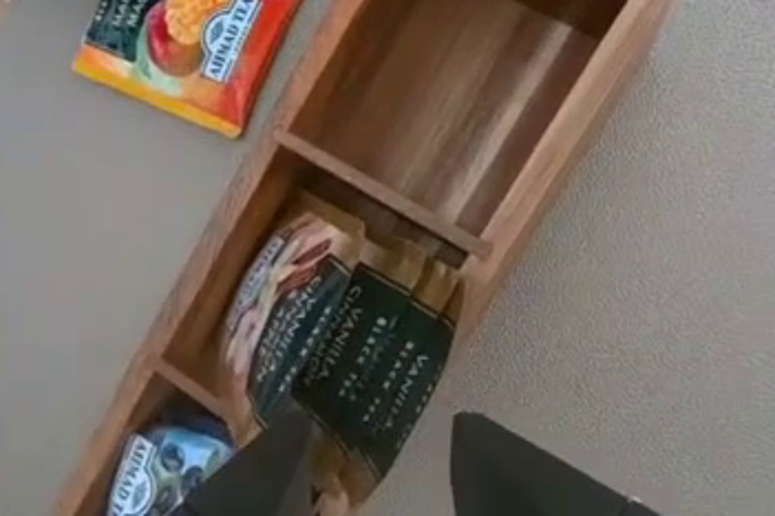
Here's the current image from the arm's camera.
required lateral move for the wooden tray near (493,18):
Right.
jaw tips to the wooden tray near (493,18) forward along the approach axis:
15 cm.
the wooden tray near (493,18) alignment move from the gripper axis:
Right: 4 cm, up: 7 cm.
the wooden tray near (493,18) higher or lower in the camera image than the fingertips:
Higher.
